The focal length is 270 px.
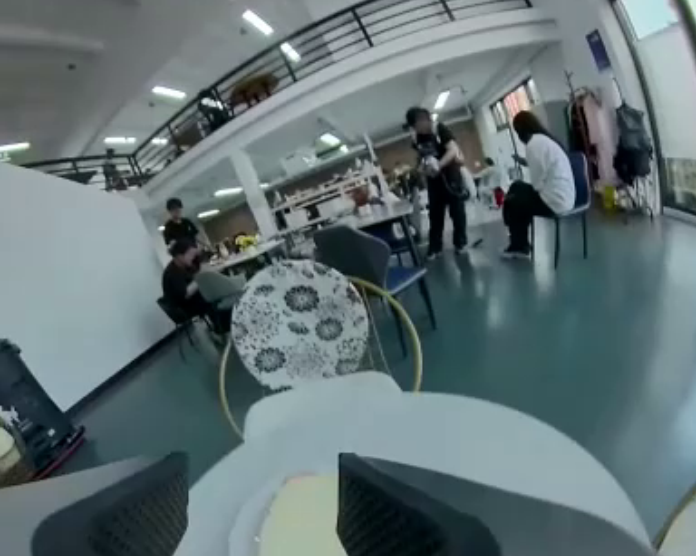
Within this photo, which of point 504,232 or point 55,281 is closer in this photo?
point 55,281

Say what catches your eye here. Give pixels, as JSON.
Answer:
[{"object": "plate", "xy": [241, 535]}, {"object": "bread", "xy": [298, 553]}]

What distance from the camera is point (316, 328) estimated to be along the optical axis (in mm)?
793

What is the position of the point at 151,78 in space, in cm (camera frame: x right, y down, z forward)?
(-356.7, -430.8, 407.0)

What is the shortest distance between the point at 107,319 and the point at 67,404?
103.6 cm

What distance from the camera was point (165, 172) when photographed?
13.928 ft

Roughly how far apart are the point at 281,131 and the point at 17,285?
4.393 m

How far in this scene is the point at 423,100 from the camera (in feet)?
17.640

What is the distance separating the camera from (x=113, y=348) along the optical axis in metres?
2.136

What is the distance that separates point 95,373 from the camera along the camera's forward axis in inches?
72.30

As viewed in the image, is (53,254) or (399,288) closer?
(399,288)

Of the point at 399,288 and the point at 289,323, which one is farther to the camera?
the point at 399,288

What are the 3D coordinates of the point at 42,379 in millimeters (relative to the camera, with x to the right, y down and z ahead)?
(-2591, 822, 1289)

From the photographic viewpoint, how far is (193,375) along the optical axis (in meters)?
1.920

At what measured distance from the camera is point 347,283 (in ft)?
2.574

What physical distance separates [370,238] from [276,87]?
4447mm

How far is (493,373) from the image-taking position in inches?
50.38

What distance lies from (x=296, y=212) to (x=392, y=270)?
10.785ft
